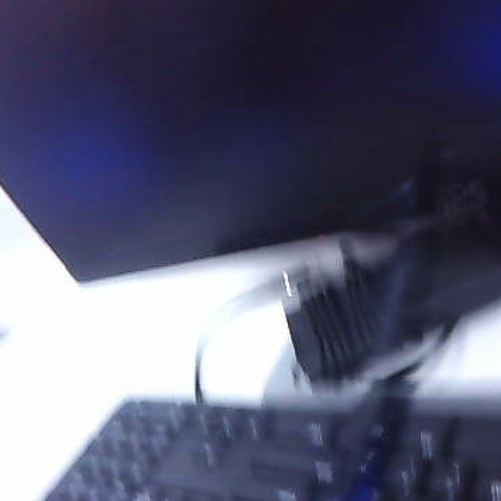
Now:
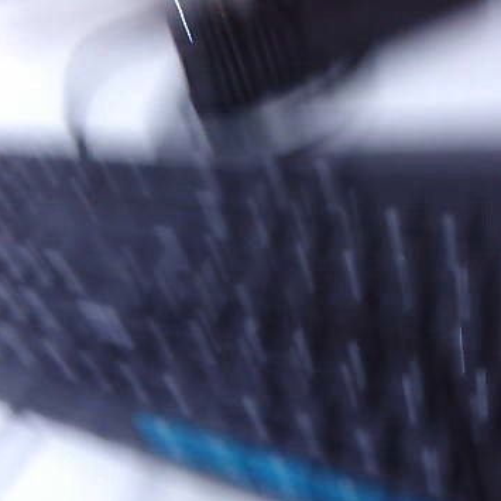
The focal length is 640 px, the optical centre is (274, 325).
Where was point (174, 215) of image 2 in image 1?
[289, 471]
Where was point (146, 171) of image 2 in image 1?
[262, 427]
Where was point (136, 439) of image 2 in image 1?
out of view
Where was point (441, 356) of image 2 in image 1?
out of view
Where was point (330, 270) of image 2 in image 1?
out of view
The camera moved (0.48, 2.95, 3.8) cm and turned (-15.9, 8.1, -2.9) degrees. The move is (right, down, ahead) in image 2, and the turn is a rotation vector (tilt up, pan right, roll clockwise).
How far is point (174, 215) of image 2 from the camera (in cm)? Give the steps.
Same point in image 1: (289, 471)
Lens distortion: small
Without the rotation = (289, 471) rotated by (15.9, -8.1, 2.9) degrees = (196, 289)
Parallax in y = 289 - 215 = 74 px
Pixels from centre = 289 - 325 = -36 px
Depth = (focal length × move down - pixels from centre × move ahead) / parallax = (640 × 2.95 - (-36) × 3.8) / 74 = (1888 - (-136.8)) / 74 = 2024.8 / 74 = 27.4 cm
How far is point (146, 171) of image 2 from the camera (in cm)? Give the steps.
Same point in image 1: (262, 427)
Lens distortion: small
Without the rotation = (262, 427) rotated by (15.9, -8.1, 2.9) degrees = (170, 245)
Parallax in y = 245 - 171 = 74 px
Pixels from centre = 245 - 325 = -80 px
Depth = (focal length × move down - pixels from centre × move ahead) / parallax = (640 × 2.95 - (-80) × 3.8) / 74 = (1888 - (-304)) / 74 = 2192 / 74 = 29.6 cm
